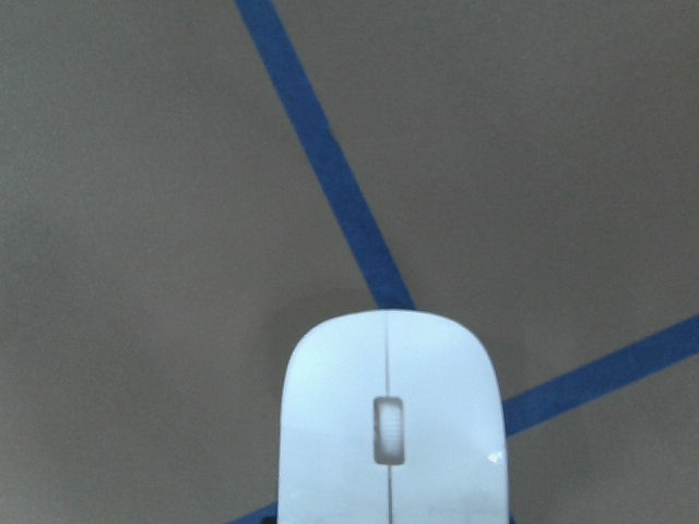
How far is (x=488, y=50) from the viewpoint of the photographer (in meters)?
0.163

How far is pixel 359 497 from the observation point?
112 mm

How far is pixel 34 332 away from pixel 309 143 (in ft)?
0.360

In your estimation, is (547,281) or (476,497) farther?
(547,281)

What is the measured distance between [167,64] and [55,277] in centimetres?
7.9

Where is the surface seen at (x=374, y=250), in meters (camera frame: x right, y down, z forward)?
(0.008, -0.004, 0.162)

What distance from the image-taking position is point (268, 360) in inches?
6.41

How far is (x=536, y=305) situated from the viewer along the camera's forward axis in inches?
6.23

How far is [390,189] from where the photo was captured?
162 millimetres

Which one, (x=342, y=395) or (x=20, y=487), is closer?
(x=342, y=395)

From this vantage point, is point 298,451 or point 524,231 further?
point 524,231

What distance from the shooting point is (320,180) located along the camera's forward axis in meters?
0.163

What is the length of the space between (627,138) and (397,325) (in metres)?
0.102

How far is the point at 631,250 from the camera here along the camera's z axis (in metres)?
0.158

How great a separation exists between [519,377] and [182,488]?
0.113m

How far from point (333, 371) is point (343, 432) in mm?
14

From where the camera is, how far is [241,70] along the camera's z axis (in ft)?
0.543

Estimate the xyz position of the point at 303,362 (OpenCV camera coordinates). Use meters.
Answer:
(-0.011, 0.024, 0.121)

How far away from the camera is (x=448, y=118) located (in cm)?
16.3

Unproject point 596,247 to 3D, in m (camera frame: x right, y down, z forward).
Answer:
(0.077, -0.005, 0.159)

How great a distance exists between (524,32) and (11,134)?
17.2cm
